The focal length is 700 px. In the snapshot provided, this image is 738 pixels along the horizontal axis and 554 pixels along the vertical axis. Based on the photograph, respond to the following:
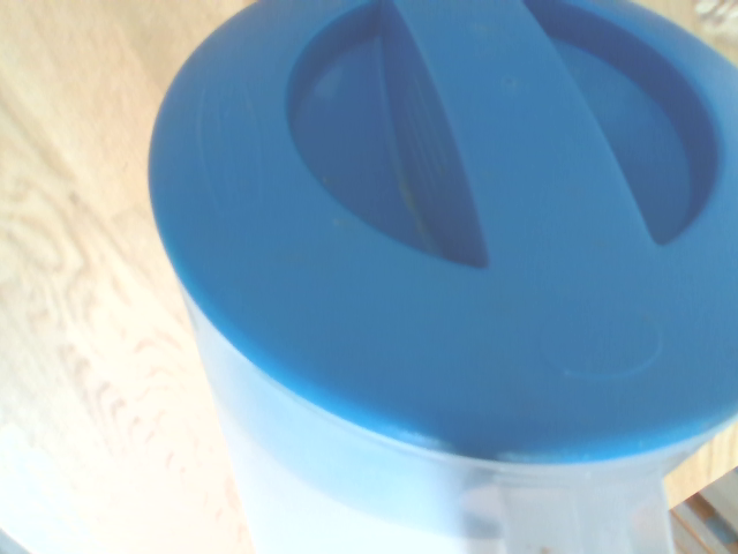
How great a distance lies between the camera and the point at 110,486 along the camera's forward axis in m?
0.439

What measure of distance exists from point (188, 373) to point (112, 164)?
0.443 ft

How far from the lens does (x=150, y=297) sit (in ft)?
1.264

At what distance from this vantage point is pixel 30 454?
1.347ft

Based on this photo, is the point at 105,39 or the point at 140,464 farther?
the point at 140,464

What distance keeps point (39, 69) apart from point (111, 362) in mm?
164

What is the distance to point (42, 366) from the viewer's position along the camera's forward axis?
386 mm

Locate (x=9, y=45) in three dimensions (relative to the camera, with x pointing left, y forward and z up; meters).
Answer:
(0.157, 0.307, 0.098)

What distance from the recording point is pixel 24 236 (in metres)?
0.349

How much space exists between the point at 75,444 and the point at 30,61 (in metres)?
0.223

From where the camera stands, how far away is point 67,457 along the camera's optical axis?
42.0 centimetres

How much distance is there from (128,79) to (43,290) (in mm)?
121

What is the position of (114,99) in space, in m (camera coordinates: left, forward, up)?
(0.120, 0.330, 0.080)

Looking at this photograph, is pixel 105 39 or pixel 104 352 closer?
pixel 105 39

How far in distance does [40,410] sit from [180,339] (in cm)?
8.6

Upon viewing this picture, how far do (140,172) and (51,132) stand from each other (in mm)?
43

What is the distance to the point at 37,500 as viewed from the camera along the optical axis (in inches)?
16.83

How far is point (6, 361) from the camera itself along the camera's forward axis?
379 millimetres

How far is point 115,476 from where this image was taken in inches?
17.20

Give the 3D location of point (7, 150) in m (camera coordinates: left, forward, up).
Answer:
(0.168, 0.328, 0.056)
